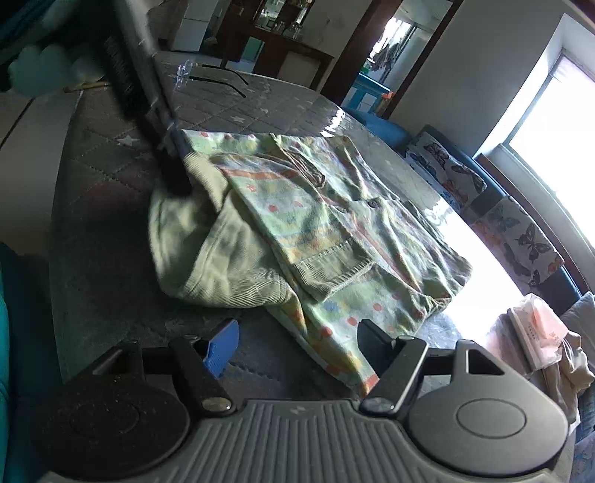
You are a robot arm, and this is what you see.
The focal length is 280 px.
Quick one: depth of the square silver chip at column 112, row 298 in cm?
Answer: no square silver chip visible
I'd like the distance from the camera to the spot at column 514, row 255. (Unit: cm)
Answer: 134.1
Depth estimate for the shirt at column 334, row 222, please. (Unit: cm)
Answer: 27.8
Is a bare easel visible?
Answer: no
Depth difference? the spot at column 229, row 61 vs. the spot at column 398, row 319. (Unit: cm)
Answer: 318.9
